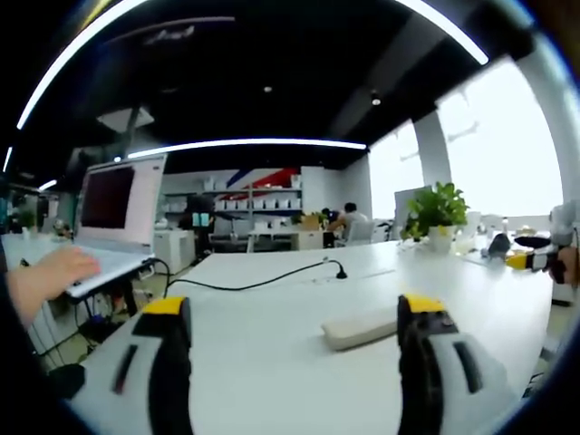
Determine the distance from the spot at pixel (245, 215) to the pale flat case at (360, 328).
4.9 m.
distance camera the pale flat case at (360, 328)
0.2 m.
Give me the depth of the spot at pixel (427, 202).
0.8 m.
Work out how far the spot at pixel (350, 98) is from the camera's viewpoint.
2.5 m.
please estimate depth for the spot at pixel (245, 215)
4.9 m.
